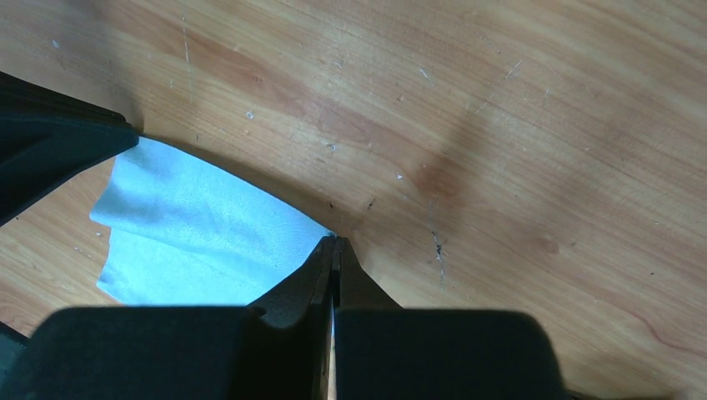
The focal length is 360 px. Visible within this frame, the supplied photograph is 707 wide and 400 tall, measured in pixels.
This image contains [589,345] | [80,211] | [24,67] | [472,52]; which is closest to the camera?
[472,52]

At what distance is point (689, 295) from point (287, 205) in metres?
0.16

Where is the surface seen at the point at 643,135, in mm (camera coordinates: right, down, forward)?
(97, -21, 117)

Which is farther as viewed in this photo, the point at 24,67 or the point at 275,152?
the point at 24,67

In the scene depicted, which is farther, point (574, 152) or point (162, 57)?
point (162, 57)

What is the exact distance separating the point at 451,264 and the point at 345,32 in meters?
0.10

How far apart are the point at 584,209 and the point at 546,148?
0.03m

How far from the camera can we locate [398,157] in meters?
0.14

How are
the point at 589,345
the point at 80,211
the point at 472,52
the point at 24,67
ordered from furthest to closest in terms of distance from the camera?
1. the point at 80,211
2. the point at 24,67
3. the point at 589,345
4. the point at 472,52

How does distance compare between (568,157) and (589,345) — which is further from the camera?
(589,345)

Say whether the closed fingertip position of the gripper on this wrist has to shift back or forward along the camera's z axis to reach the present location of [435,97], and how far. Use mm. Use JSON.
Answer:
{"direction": "back", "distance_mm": 18}

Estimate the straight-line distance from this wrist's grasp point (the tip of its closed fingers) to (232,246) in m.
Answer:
0.06

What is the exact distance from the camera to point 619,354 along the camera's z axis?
0.15 m

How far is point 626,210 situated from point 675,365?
0.07 m

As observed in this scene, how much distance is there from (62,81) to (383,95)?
161 mm

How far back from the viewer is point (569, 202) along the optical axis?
0.13m

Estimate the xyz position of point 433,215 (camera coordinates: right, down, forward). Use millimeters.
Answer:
(34, 7, 148)

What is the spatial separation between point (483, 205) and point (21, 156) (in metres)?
0.18

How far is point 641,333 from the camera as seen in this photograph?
0.14m

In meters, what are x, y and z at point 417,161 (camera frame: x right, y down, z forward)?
(0.026, -0.014, 0.141)

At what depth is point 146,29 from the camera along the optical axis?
0.15 meters

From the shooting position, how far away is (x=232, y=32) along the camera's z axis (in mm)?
143

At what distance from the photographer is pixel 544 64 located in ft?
0.39

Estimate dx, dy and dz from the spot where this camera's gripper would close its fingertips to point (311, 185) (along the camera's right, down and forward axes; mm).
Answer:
(-11, -25, 9)

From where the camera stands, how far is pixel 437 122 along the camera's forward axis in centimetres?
13.4

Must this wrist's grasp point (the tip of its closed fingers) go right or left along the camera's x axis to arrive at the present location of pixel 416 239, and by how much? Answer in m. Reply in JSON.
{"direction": "right", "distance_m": 0.034}

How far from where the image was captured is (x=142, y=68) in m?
0.16
